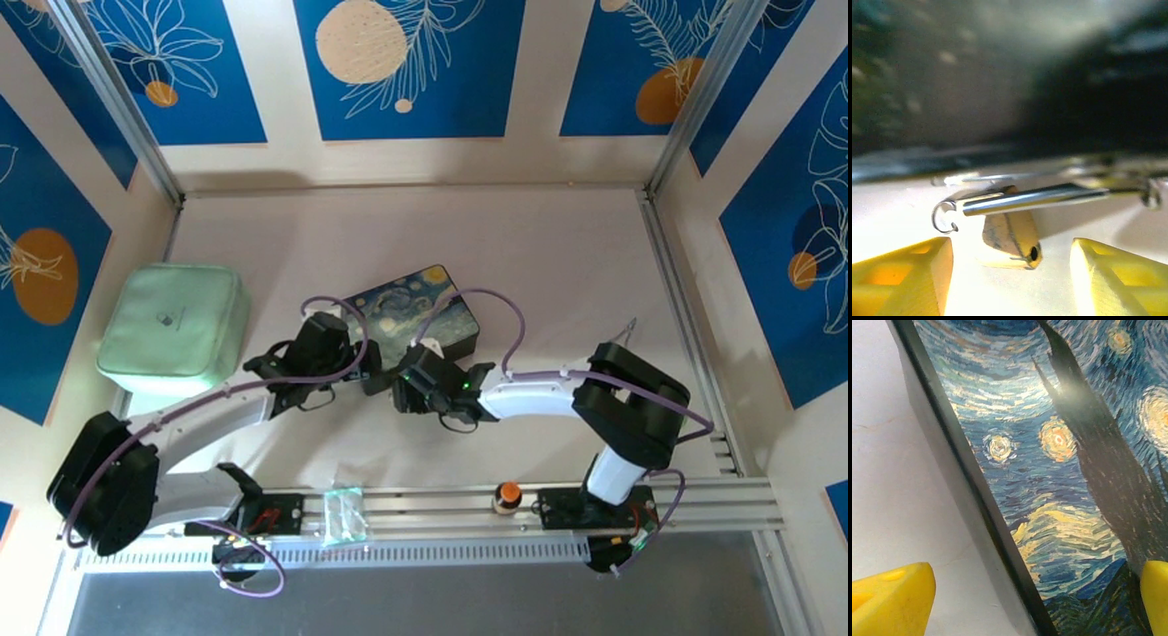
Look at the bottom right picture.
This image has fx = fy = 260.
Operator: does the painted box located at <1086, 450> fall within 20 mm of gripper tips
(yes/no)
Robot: no
